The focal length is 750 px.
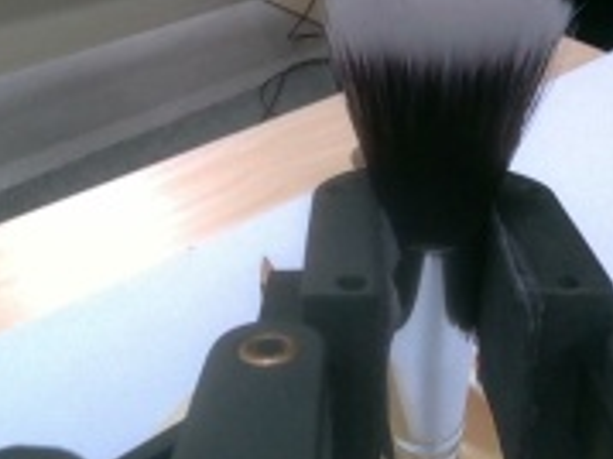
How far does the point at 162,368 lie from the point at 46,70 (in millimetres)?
1478

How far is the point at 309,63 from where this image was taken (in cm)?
211.1

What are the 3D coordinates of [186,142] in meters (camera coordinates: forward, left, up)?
(1.779, 0.281, 0.209)

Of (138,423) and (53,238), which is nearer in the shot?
(138,423)

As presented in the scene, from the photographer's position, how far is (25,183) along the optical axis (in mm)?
1620

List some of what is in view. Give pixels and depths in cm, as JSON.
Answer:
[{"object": "brush", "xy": [450, 97], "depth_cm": 7.8}]

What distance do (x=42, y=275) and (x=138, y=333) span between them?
87mm

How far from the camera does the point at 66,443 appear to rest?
0.274m

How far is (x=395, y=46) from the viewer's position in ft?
0.254

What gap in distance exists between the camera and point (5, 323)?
34.6cm

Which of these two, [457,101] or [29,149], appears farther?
[29,149]

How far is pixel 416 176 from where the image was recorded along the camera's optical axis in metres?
0.084

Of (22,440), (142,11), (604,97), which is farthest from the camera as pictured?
(142,11)

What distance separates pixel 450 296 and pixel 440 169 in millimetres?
18

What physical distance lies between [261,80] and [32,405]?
182.6cm

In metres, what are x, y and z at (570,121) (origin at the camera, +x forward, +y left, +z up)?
(0.454, -0.166, 0.068)

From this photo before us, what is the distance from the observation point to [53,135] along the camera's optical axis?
5.420ft

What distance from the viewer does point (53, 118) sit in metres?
1.650
